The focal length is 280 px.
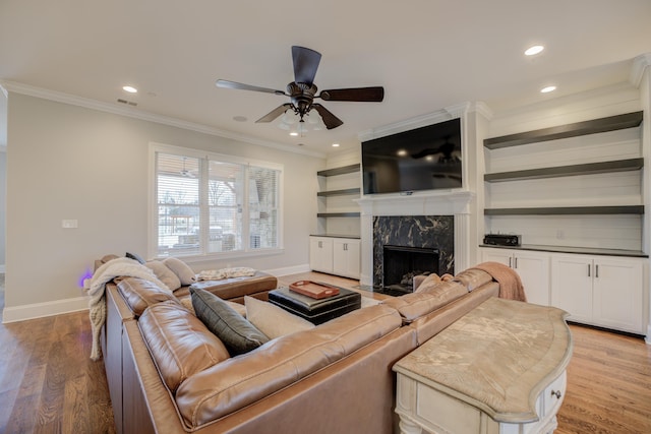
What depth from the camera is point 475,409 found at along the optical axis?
0.89m

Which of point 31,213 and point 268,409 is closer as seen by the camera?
point 268,409

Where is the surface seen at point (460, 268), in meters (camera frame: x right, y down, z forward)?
(1.90, 0.73, 3.91)

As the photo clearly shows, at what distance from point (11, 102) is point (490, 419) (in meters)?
5.30

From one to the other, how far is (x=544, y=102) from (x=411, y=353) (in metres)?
4.23

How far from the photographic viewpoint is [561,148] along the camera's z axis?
3.72 meters

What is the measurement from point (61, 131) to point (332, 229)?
194 inches

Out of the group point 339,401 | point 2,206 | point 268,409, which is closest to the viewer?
point 268,409

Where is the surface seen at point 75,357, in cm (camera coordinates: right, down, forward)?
(-227, 128, 253)

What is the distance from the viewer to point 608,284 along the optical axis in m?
3.04

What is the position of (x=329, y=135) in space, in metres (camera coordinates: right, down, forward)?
(0.07, -1.56, 5.31)

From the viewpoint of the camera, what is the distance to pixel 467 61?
9.43 ft

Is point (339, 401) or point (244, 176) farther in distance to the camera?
point (244, 176)

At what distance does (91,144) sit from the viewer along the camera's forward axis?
12.4ft

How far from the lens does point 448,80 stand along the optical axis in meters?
3.28

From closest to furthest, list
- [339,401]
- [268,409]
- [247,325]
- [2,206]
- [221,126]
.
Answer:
[268,409], [339,401], [247,325], [221,126], [2,206]

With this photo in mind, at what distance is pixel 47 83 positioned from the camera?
331 cm

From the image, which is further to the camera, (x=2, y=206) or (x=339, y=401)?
(x=2, y=206)

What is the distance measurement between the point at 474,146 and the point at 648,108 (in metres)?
1.62

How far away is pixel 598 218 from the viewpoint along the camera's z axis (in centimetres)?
349

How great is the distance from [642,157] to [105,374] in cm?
574

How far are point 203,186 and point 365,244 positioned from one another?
3078mm

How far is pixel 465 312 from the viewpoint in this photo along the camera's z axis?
5.46 ft
